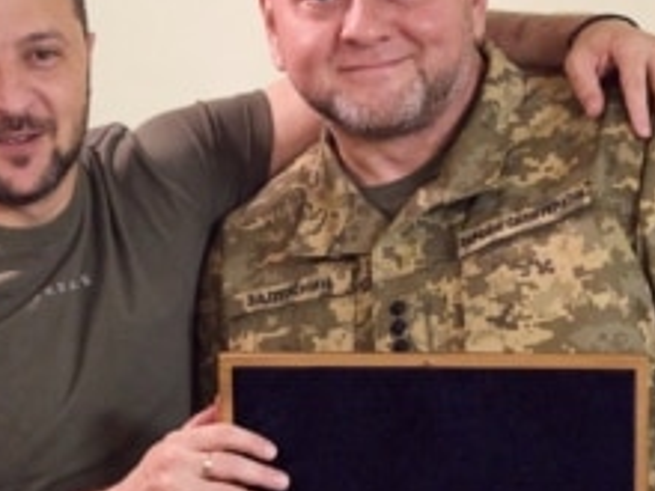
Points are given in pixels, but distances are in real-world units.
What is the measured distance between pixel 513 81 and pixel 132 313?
0.50 metres

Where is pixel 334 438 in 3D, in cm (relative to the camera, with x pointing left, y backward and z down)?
(-1, -219, 20)

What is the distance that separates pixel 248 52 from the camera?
327 cm

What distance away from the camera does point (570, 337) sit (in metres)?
2.29

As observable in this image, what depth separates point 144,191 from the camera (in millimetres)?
2493

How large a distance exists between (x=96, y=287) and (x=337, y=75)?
14.3 inches

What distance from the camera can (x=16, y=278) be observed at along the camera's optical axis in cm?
234

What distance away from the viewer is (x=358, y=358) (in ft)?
7.05

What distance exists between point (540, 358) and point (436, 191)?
0.99 ft

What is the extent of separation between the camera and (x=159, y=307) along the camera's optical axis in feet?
7.93

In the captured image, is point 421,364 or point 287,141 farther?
point 287,141

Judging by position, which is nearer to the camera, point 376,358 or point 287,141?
point 376,358

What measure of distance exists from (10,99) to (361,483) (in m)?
0.56

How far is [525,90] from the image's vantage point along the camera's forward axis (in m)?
2.43

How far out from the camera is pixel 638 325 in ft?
7.51

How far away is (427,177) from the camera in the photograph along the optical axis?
241 centimetres

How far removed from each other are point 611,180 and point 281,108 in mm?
491

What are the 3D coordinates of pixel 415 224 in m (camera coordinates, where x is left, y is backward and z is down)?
(-0.10, -2.37, -0.02)

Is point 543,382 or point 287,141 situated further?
point 287,141

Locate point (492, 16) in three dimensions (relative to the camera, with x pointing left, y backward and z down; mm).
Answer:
(-197, -2597, -274)

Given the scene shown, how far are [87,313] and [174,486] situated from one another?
331 millimetres
